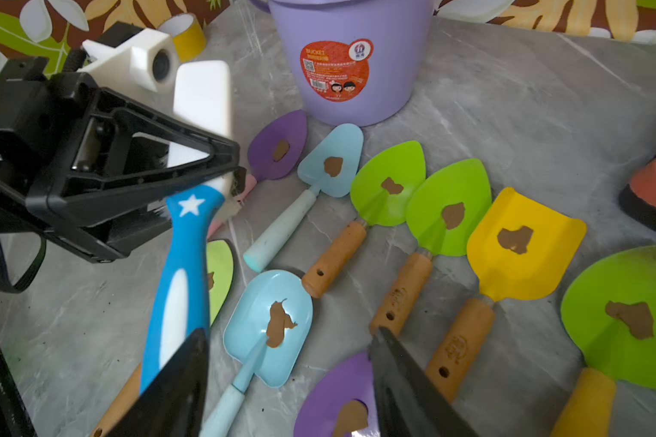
<question>How far left/right must the TCP travel to sit in line with the yellow trowel @ (532, 270), in cm? A rough figure will do. Write numbers in words.</question>
<answer>Right twenty-one centimetres.</answer>
<question>Do you know how far the fingertips are from the brush @ (185, 261), in cm? A rough figure will do. Write numbers in words.</question>
<answer>Five centimetres.</answer>
<question>How far forward along the approach axis does the yellow trowel @ (532, 270) sit relative to the gripper's fingertips, in cm? A rough figure will do. Write numbers in words.</question>
<answer>Thirteen centimetres.</answer>
